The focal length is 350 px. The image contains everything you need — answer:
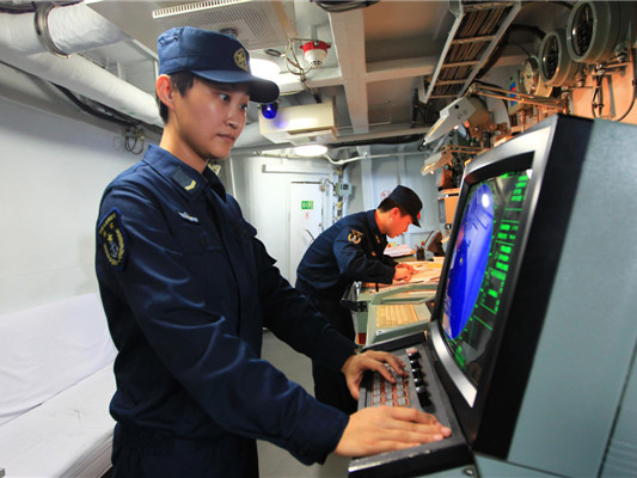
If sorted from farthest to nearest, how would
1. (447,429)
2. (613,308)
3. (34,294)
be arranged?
(34,294) → (447,429) → (613,308)

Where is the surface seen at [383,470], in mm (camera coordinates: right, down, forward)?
(93, 334, 503)

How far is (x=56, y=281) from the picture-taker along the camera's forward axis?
289cm

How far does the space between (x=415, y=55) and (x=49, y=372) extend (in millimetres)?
3886

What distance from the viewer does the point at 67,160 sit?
9.94ft

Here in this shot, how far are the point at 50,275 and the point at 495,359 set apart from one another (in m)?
3.43

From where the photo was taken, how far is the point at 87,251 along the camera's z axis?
10.4 feet

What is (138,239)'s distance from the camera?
2.29ft

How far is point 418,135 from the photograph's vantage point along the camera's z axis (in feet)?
19.5

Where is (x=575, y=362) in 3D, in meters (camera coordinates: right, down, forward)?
(0.31, 0.15, 0.43)

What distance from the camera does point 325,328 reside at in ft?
3.47

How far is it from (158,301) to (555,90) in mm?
2647

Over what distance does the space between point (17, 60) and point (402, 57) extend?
9.23 feet

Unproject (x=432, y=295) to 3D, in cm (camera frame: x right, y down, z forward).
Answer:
(60, 30, 183)

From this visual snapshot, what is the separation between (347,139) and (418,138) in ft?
4.78

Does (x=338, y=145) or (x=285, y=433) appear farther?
(x=338, y=145)

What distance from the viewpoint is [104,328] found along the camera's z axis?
3.04 metres

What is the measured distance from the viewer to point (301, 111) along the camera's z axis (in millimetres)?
3653

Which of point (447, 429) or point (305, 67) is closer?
point (447, 429)

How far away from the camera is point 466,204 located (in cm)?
85

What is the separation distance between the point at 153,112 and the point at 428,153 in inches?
206

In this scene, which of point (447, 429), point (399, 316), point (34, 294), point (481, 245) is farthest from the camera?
point (34, 294)

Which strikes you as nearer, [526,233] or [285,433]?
[526,233]
